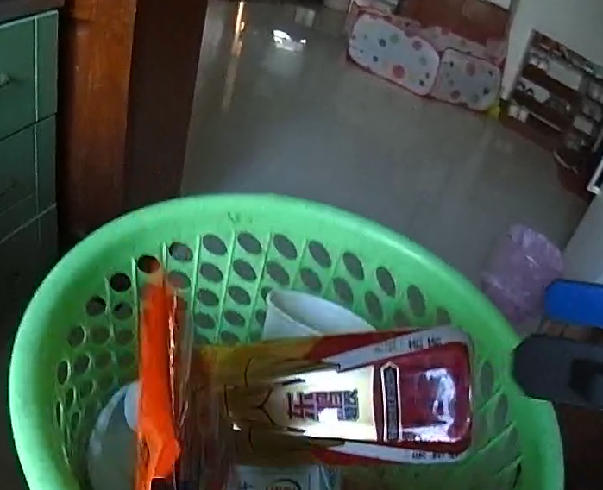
Along the viewing direction, how far away is the spot at pixel (548, 96)?
(a) 1.9 m (b) 3.6 m
b
what's the real distance the spot at pixel (581, 45) to the spot at pixel (362, 294)
(a) 8.1 m (b) 16.7 m (c) 3.9 m (d) 1.9 m
c
Say which is nearer to the lens: the spot at pixel (279, 76) or the spot at pixel (362, 294).
(a) the spot at pixel (362, 294) (b) the spot at pixel (279, 76)
a
